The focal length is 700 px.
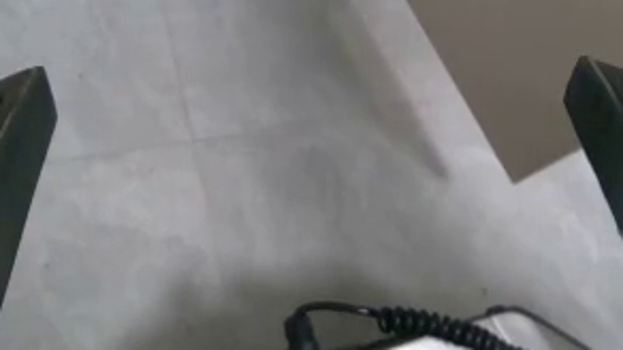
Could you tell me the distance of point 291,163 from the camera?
2.777ft

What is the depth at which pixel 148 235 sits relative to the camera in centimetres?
77.4

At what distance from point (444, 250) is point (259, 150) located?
10.35 inches

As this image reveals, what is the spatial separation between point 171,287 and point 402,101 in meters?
0.38

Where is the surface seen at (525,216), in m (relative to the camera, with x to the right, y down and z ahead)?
(0.277, 0.052, 0.934)

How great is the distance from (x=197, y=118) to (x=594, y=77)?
0.71m

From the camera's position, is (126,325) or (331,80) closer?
(126,325)

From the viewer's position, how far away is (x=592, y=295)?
94.1 centimetres

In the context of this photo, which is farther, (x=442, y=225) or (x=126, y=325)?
(x=442, y=225)

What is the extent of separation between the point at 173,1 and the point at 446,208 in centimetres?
43.1

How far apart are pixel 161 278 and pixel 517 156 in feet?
1.32

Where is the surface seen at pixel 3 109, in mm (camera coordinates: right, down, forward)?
(-58, -12, 125)

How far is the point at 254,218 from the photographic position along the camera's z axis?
81.7 cm

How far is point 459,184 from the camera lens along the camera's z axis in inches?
35.95

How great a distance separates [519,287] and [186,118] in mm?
468

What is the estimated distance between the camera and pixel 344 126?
880mm

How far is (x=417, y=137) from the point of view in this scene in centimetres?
90.8

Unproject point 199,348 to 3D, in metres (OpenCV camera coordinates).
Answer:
(-0.124, 0.188, 0.768)

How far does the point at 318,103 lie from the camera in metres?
0.88

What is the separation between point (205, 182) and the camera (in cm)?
80.8

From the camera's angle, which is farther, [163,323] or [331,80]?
[331,80]
